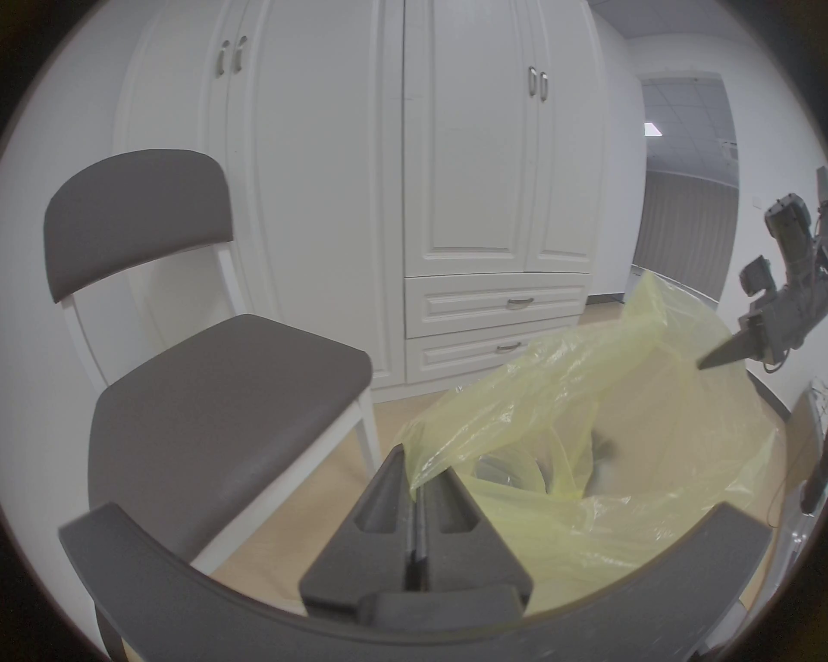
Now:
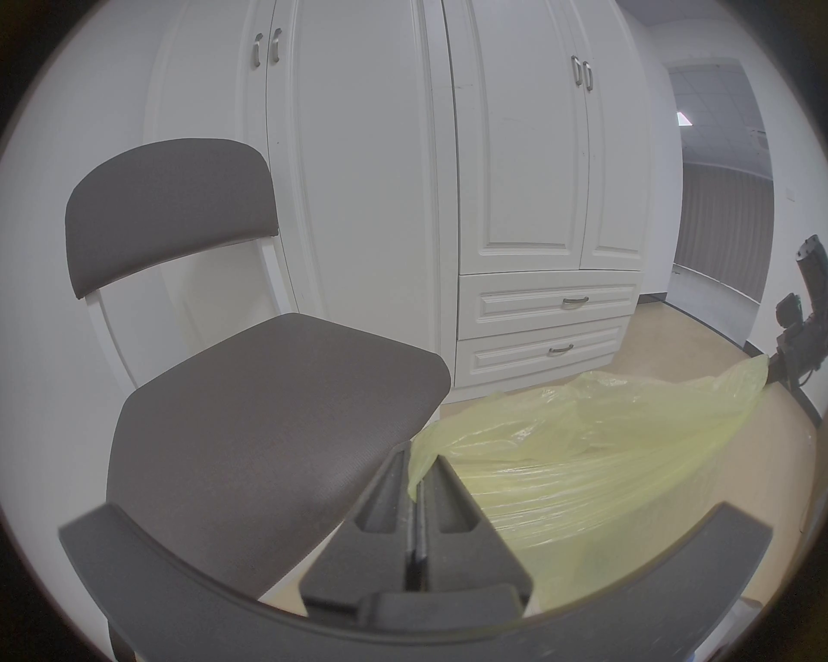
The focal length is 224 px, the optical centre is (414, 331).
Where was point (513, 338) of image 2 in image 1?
[460, 336]
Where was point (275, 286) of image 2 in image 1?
[231, 289]
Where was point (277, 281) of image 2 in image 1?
[232, 284]
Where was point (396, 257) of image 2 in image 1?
[344, 261]
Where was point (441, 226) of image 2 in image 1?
[387, 232]
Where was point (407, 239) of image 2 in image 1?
[354, 245]
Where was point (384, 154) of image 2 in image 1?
[334, 165]
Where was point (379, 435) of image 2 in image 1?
[302, 416]
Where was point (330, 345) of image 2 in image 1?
[274, 344]
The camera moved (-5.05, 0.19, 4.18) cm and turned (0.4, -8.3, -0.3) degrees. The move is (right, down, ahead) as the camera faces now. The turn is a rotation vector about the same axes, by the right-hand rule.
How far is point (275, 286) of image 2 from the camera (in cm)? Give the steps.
Match in image 1: (231, 289)
Lens distortion: too large to triangulate
Depth by eye ≈ 40.3 cm
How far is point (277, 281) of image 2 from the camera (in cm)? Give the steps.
Match in image 1: (232, 284)
Lens distortion: too large to triangulate
Depth by eye ≈ 40.4 cm
